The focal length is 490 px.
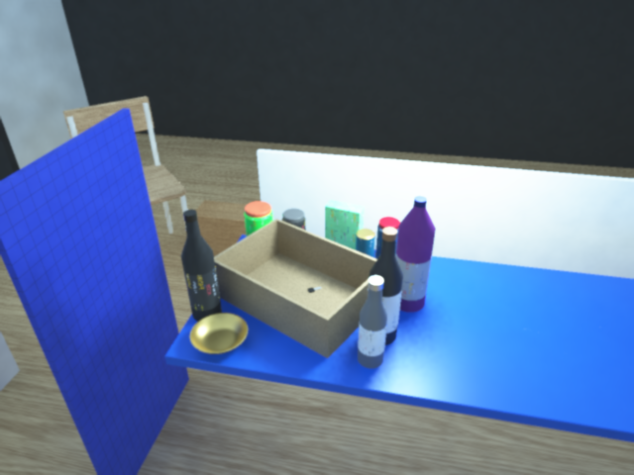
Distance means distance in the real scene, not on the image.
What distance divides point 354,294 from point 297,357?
7.79 inches

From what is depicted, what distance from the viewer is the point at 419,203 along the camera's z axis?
3.703 feet

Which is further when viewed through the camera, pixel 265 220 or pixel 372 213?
pixel 372 213

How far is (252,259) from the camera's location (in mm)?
1399

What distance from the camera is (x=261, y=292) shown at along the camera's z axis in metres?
1.190

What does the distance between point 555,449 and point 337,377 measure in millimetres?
1181

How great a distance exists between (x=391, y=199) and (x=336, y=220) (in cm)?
33.3

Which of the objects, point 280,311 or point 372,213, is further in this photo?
point 372,213

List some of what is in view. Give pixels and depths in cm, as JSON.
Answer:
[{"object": "bottle", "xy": [199, 270], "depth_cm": 115.6}, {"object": "bowl", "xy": [219, 332], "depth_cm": 120.7}, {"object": "box", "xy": [343, 223], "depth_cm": 141.3}]

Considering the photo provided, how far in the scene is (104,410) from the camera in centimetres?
148.8

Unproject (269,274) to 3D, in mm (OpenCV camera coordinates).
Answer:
(-135, 107, 1406)

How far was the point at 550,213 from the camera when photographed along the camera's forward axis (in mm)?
1578

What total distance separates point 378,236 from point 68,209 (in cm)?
82.3

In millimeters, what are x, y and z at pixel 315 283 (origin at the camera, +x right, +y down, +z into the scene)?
(-4, 129, 1370)

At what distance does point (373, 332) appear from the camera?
3.452 ft

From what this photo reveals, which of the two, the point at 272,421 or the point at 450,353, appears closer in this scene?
the point at 450,353

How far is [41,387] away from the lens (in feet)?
6.738

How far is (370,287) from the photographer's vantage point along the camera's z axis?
1.009 metres
